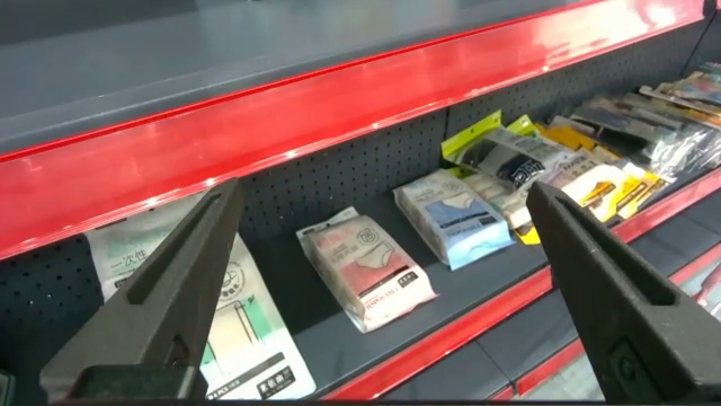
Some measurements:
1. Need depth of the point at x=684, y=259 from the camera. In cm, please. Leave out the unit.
100.6
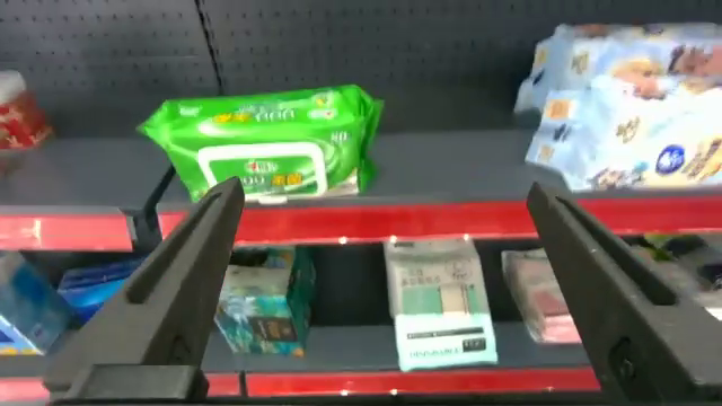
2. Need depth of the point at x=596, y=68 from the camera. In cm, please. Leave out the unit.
44.7
